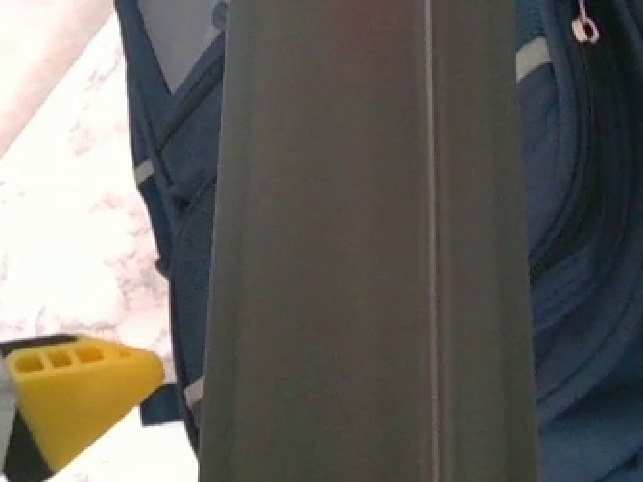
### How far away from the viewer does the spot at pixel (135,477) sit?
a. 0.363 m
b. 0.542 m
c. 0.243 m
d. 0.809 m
b. 0.542 m

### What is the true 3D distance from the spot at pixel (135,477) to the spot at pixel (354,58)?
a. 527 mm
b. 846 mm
a. 527 mm

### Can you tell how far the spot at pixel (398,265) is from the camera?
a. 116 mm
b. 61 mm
b. 61 mm

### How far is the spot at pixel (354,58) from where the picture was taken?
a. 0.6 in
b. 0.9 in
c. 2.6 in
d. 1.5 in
c. 2.6 in

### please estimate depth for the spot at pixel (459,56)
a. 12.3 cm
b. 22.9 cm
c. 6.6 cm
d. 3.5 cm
c. 6.6 cm

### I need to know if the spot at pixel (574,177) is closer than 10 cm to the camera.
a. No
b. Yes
a. No

